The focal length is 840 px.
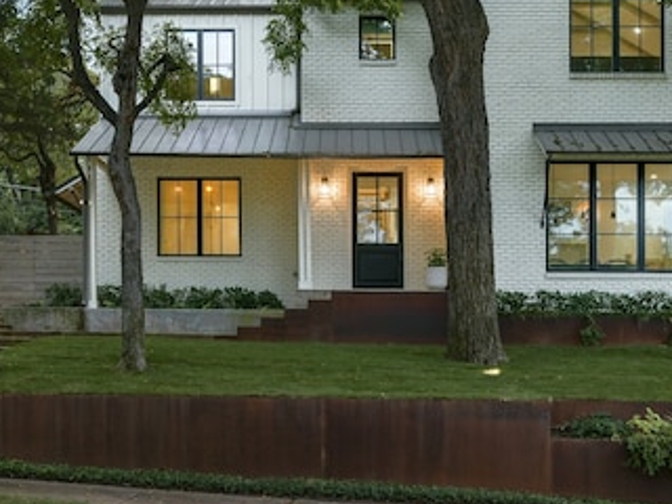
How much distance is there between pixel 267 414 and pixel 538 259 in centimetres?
760

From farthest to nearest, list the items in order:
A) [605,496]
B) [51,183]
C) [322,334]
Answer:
1. [51,183]
2. [322,334]
3. [605,496]

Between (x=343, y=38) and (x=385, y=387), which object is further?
(x=343, y=38)

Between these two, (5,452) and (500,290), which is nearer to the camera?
(5,452)

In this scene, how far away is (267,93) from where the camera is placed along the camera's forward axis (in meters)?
17.1

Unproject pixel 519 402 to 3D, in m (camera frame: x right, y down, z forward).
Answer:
(1.93, 1.57, 8.80)

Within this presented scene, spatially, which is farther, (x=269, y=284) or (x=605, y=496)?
(x=269, y=284)

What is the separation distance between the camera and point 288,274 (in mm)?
16894

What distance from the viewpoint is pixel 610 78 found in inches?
593

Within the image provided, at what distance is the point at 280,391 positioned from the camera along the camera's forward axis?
9.54 m

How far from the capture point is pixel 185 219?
1709 centimetres

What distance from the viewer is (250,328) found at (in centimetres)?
1527

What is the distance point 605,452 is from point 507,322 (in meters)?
5.62

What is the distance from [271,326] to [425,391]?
6.05 m

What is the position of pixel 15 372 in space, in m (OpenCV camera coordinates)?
(-3.83, 1.43, 10.93)

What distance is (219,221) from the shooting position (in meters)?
17.1

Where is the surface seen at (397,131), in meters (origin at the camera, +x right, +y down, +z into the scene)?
(1.16, -2.26, 15.60)

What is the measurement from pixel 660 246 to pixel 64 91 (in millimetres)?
19711

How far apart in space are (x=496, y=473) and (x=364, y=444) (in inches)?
55.7

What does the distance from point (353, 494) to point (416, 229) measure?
26.7ft

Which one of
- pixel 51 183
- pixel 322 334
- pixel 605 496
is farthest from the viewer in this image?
pixel 51 183

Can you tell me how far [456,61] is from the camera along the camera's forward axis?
36.4ft

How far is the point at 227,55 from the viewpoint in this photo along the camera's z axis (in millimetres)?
17117
